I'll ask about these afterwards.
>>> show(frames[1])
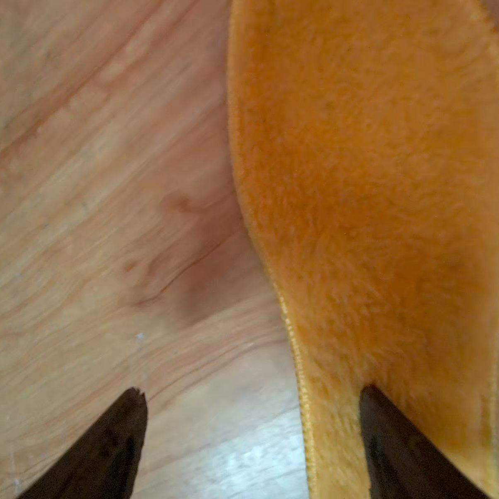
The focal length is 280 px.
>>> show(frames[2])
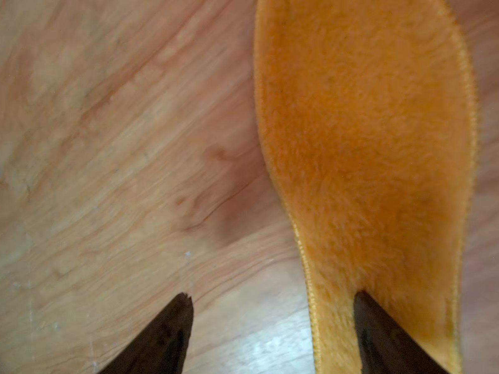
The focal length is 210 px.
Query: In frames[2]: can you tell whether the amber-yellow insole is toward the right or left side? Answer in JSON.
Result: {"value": "right"}
